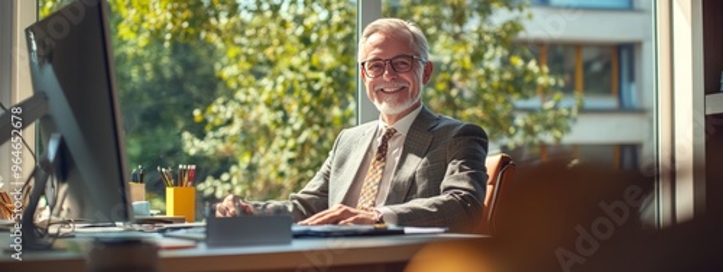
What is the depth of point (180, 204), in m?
2.615
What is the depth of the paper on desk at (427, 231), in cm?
174.2
